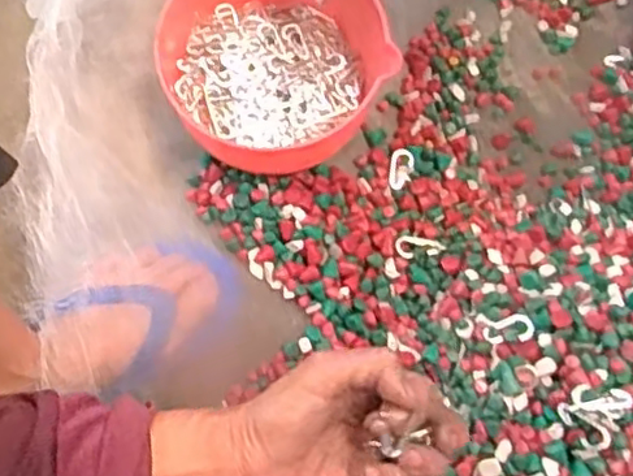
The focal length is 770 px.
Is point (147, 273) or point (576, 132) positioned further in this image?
point (576, 132)

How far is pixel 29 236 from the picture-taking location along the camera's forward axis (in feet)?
1.809

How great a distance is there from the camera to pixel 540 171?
0.698 m

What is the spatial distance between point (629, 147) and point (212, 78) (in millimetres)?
373

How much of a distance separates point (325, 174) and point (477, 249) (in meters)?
0.139

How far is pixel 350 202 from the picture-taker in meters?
0.662

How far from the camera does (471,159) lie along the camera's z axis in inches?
27.32

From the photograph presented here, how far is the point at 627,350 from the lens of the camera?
58.1 cm

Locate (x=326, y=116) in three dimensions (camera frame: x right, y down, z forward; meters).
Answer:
(0.009, -0.105, 0.661)

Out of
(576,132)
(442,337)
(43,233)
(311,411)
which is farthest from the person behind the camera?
(576,132)

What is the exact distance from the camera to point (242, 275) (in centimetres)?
62.7

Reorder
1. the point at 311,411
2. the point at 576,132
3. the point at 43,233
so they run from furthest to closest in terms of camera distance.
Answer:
the point at 576,132, the point at 43,233, the point at 311,411

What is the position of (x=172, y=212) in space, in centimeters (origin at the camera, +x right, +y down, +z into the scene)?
(-12.1, -2.1, 63.3)

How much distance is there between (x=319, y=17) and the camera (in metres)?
0.688

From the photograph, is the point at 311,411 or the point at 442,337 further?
the point at 442,337

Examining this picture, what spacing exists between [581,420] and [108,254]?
0.361m

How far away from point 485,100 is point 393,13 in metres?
0.119

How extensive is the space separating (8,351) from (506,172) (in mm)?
439

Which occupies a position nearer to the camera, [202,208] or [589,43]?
[202,208]

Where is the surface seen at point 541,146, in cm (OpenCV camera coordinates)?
(19.9, -8.3, 70.5)

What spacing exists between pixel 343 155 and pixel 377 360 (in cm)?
33.5

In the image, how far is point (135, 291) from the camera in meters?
0.587

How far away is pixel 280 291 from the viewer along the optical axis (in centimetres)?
63.3
